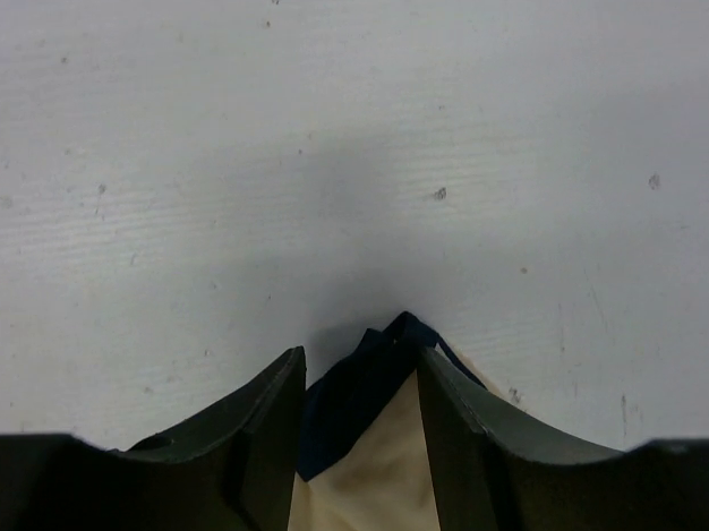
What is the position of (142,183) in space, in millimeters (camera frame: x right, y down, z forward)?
(-73, -28, 154)

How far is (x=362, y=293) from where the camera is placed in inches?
6.35

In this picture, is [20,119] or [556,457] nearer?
[556,457]

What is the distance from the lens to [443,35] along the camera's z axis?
0.15 meters

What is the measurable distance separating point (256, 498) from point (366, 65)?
0.13m

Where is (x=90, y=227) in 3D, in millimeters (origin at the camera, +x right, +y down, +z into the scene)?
(-92, -13, 156)

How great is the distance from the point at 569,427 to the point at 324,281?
0.11 metres

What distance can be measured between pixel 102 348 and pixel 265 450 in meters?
0.11

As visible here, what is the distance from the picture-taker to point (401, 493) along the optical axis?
16.0cm

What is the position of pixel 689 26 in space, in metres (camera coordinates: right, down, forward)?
(0.113, -0.080, 0.147)

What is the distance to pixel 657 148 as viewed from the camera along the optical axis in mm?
154

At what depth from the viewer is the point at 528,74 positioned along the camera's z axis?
5.88 inches

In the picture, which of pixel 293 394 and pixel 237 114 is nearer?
pixel 293 394

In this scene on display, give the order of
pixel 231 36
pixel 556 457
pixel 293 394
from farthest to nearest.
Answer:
pixel 231 36 → pixel 293 394 → pixel 556 457

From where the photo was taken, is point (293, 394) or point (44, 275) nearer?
point (293, 394)

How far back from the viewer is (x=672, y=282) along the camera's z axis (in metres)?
0.16

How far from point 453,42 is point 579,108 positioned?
0.05 metres

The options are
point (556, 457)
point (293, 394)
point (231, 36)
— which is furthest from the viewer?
point (231, 36)

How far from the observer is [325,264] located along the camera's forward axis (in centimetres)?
15.9

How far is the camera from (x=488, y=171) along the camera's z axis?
0.15m

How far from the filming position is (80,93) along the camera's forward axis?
0.15 meters

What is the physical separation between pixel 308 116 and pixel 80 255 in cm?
9.4
